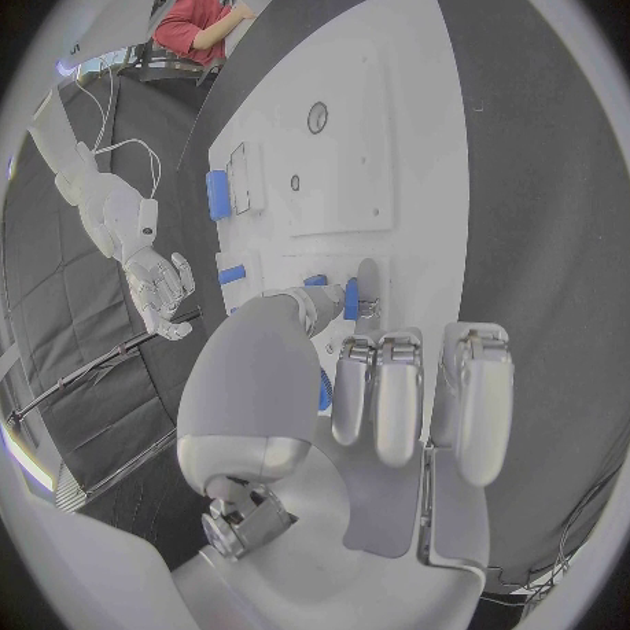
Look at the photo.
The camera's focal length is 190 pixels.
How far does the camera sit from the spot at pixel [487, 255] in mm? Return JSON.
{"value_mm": 85}
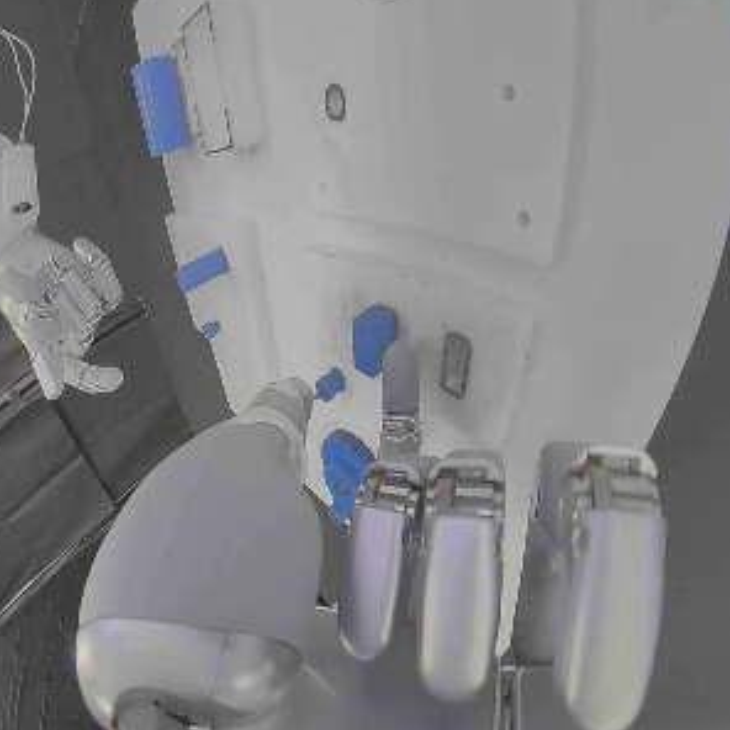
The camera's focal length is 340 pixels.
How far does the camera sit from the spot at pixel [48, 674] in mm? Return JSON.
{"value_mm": 482}
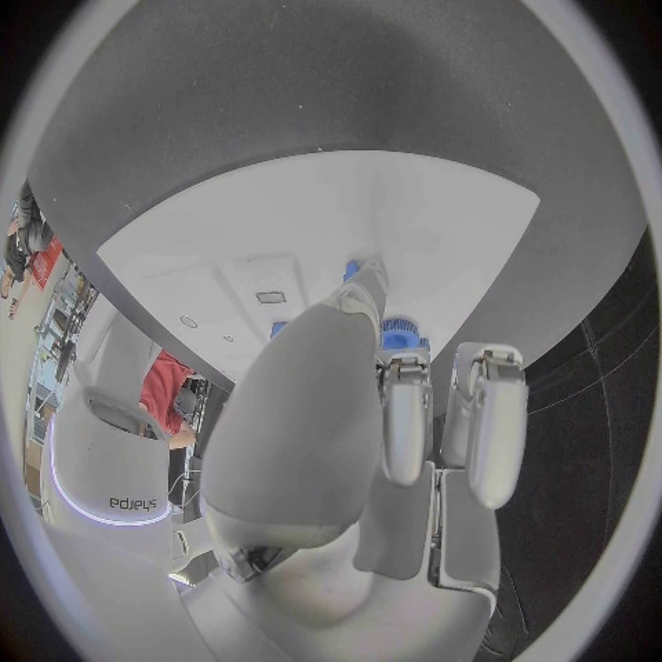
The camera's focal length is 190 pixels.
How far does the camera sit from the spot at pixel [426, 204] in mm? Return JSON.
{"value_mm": 90}
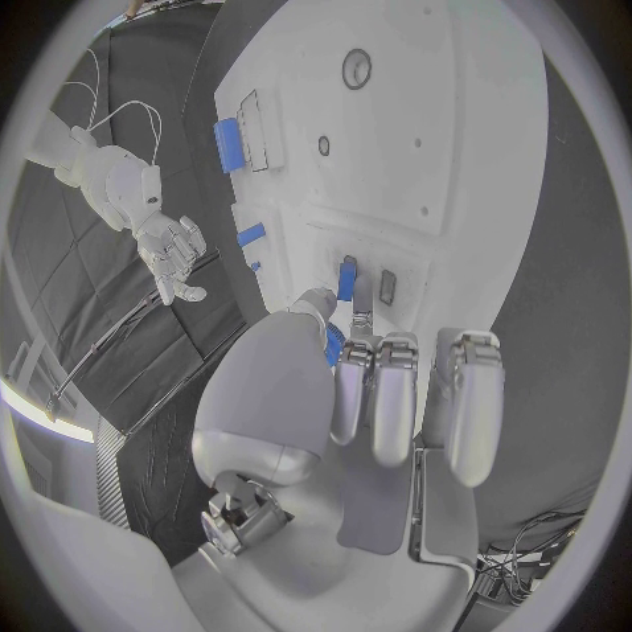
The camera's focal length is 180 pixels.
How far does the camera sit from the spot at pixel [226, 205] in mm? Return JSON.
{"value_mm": 361}
